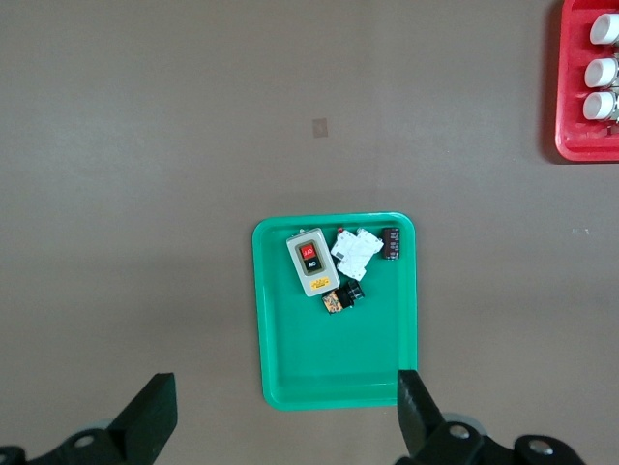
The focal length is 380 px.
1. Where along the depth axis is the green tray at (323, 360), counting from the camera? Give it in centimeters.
65.5
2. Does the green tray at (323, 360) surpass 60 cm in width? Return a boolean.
False
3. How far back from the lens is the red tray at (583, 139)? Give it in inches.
24.0
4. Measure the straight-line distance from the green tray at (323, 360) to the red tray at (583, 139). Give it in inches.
22.4
